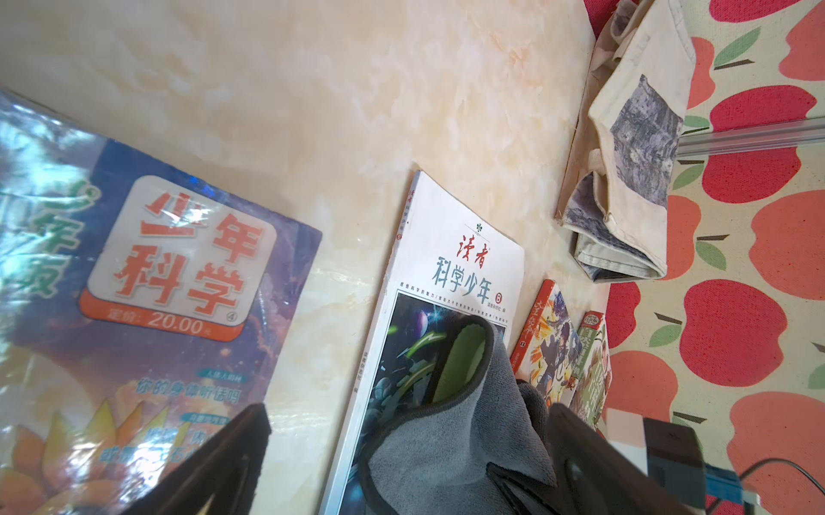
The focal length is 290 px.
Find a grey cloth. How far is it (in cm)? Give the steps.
Location: (422, 465)
Edge pixels: (359, 469), (524, 401)
Size in the image = sqrt((524 - 359)^2 + (469 - 401)^2) = 178 px
Physical size: about 13.1 cm
Depth = focal length * physical size / size in the image = 290 * 13.1 / 178 = 21.3 cm
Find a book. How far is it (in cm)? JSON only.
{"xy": [156, 274], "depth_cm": 11.2}
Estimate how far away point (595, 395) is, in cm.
51.8
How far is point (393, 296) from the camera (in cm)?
20.8
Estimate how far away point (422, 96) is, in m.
0.214
